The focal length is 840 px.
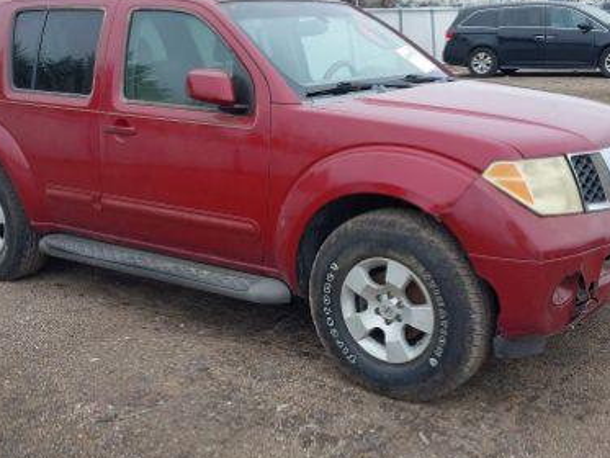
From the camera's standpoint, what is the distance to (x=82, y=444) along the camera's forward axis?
3.50m

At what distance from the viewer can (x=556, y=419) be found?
364 cm

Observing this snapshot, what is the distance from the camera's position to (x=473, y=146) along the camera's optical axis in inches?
137

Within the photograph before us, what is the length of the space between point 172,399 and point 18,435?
667 millimetres

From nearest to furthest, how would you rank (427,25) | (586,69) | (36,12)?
(36,12)
(586,69)
(427,25)

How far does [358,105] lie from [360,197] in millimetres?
444

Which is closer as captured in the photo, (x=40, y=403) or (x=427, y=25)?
(x=40, y=403)

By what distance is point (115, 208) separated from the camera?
4.68m

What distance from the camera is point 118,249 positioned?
15.8ft

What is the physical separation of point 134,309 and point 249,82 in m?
1.68

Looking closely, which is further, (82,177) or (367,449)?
(82,177)

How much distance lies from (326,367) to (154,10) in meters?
2.10

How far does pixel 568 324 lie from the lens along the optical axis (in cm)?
356

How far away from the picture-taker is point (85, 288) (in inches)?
212

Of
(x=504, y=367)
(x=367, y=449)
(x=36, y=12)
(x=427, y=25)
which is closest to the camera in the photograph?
(x=367, y=449)

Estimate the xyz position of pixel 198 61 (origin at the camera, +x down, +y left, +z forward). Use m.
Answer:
(-0.87, 0.55, 4.32)

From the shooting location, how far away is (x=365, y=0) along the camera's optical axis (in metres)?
31.6

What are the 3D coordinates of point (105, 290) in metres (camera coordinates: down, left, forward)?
(0.39, 1.27, 5.36)

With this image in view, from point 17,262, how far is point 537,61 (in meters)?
15.2

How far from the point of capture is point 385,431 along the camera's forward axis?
11.7ft

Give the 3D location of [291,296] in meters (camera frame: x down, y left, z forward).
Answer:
(0.33, 0.06, 4.18)

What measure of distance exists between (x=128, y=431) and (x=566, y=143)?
2211mm

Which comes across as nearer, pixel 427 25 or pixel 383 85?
pixel 383 85
